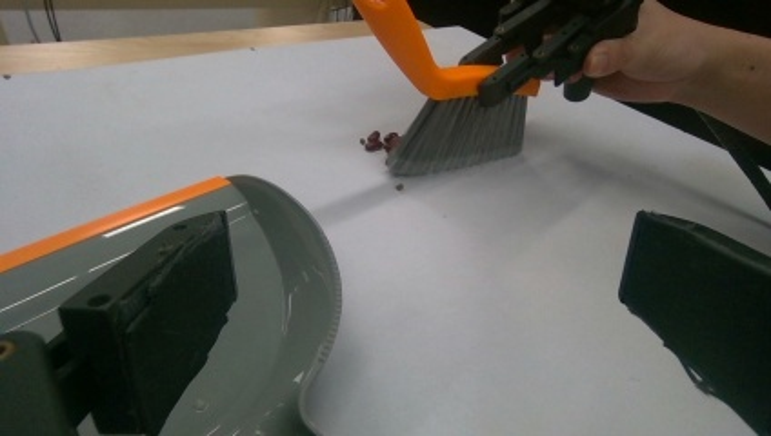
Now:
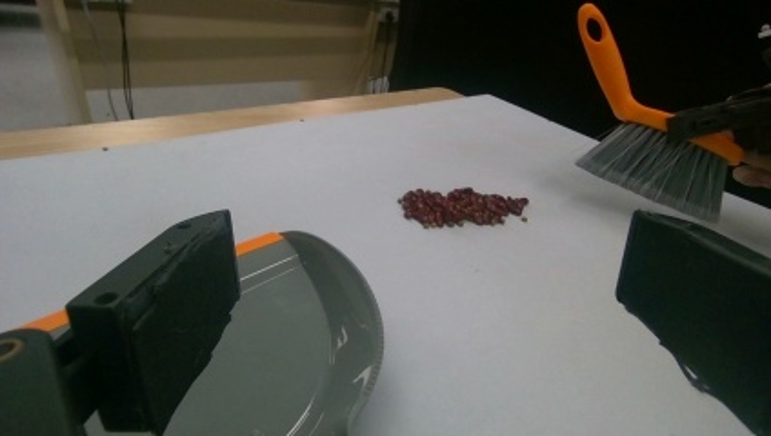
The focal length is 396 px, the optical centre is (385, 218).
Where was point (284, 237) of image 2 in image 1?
[231, 181]
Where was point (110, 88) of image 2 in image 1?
[27, 9]
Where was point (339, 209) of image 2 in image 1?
[295, 150]
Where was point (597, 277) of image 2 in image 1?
[566, 221]
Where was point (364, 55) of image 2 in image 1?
out of view
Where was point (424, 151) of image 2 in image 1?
[390, 87]
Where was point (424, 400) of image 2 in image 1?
[387, 356]
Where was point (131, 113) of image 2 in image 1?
[57, 36]
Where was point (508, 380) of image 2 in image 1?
[475, 331]
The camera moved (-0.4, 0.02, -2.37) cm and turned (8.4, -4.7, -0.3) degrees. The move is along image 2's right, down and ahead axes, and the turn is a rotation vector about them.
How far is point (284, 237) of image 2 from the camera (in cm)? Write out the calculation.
Match in image 1: (231, 181)
Lens distortion: small
With the camera's turn undone = (231, 181) rotated by (-8.4, 4.7, 0.3) degrees = (268, 239)
Disparity in x = 268 - 284 = -16 px
Pixels from centre = 268 - 385 = -117 px
Depth = (focal length * move right - pixels from centre * move ahead) / disparity = (396 * (-0.4) - (-117) * (-2.37)) / (-16) = (-158.4 - 277.29) / (-16) = -435.69 / (-16) = 27.2 cm
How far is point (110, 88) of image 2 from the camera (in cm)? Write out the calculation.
Match in image 1: (27, 9)
Lens distortion: small
With the camera's turn undone = (27, 9) rotated by (-8.4, 4.7, 0.3) degrees = (102, 87)
Disparity in x = 102 - 110 = -8 px, too small to triangulate
Depth by eye ~ 128.2 cm
